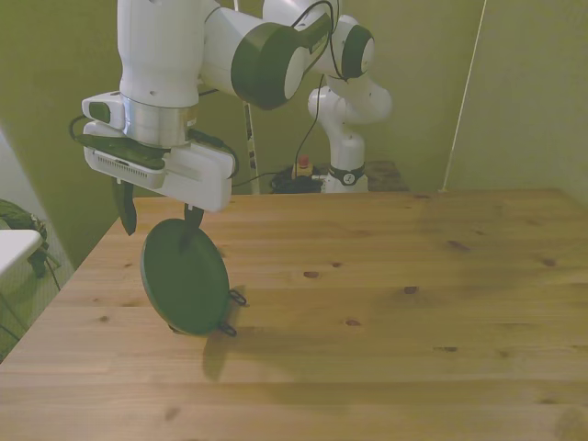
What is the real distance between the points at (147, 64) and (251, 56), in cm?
10.8
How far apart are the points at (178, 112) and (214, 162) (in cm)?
6.7
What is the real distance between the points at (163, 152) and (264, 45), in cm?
17.0
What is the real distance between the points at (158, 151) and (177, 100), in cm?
6.9
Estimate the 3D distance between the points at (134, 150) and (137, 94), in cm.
9.1
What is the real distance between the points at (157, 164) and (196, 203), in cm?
6.7
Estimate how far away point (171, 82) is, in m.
0.379
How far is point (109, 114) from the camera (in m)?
0.410
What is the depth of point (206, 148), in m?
0.433
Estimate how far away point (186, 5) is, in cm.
34.6
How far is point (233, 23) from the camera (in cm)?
40.4
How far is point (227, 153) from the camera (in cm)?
42.9
